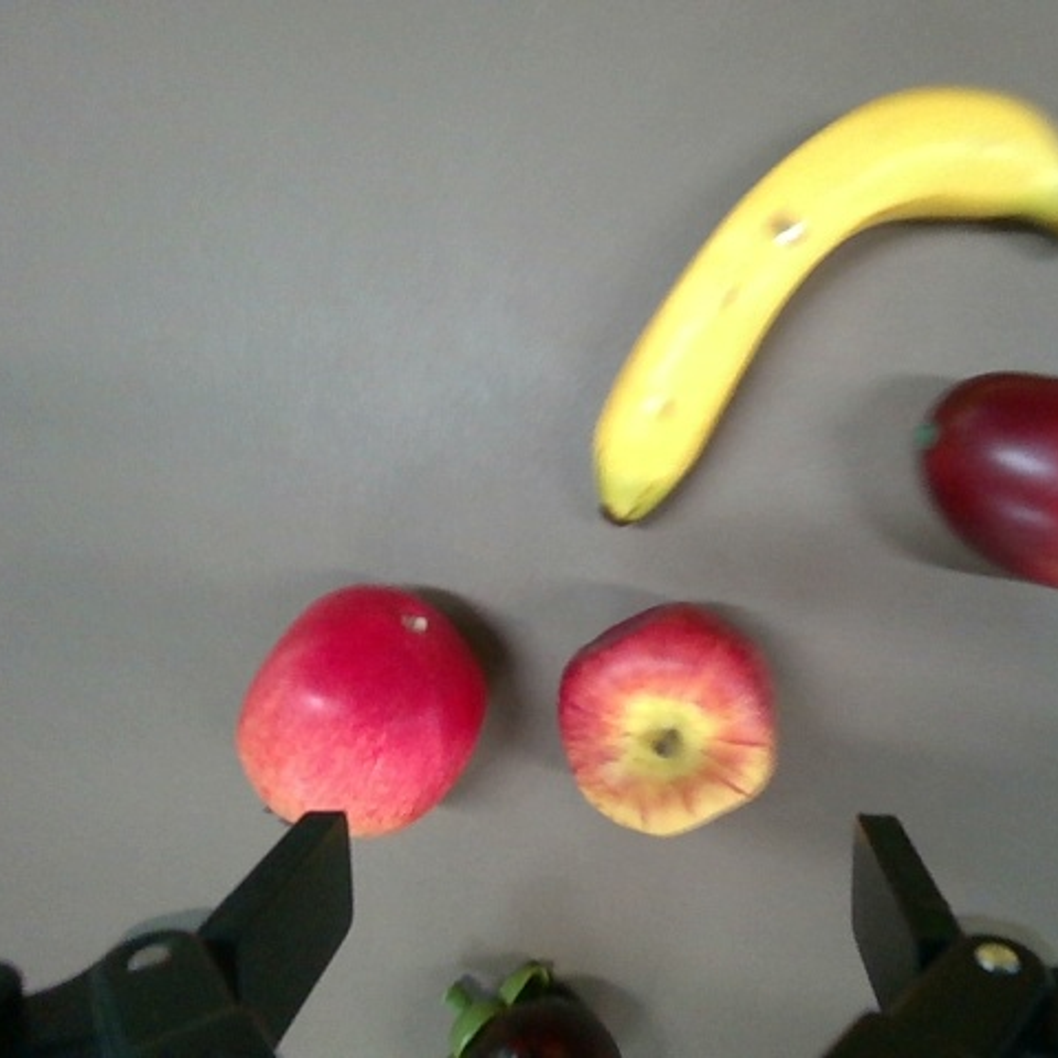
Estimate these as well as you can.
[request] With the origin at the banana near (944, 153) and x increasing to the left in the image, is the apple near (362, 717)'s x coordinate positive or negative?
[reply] positive
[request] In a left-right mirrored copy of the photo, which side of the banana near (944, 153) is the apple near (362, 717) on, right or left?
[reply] right
